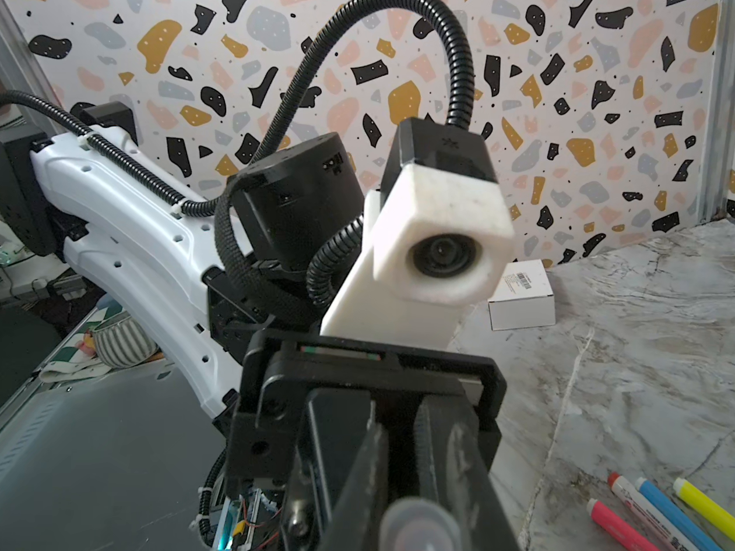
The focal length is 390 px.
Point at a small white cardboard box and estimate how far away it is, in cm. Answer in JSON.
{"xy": [520, 304], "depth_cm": 55.4}
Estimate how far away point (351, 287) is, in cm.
13.4
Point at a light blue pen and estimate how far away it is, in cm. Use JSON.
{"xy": [653, 494], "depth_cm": 34.6}
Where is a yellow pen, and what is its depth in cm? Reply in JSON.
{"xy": [695, 498], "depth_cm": 33.9}
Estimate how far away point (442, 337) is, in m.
0.153
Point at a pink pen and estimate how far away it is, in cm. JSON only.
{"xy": [606, 518], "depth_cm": 33.9}
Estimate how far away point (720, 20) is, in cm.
62.3
